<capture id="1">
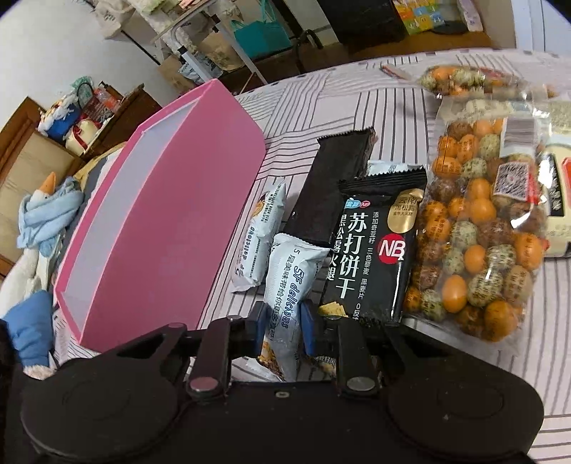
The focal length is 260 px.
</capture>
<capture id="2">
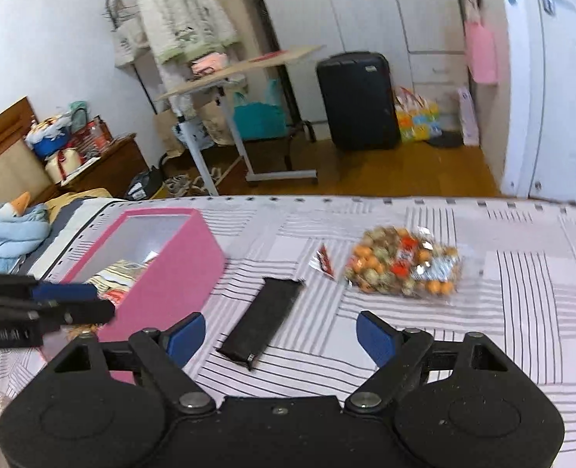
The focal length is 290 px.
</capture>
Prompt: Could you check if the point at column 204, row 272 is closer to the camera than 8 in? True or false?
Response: false

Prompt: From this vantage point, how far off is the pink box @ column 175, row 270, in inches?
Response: 13.4

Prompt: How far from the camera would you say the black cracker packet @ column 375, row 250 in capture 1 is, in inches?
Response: 5.3

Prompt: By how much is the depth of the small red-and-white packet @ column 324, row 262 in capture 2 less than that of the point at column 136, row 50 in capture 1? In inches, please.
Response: 35.2

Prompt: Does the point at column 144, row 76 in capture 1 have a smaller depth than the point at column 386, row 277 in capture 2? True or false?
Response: false

